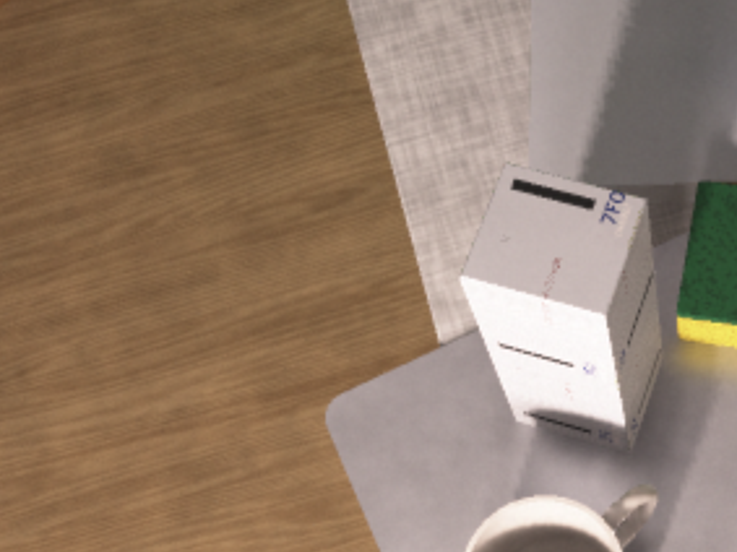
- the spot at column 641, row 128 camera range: 896 millimeters
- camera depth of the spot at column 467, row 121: 954 millimeters
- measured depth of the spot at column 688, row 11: 924 millimeters
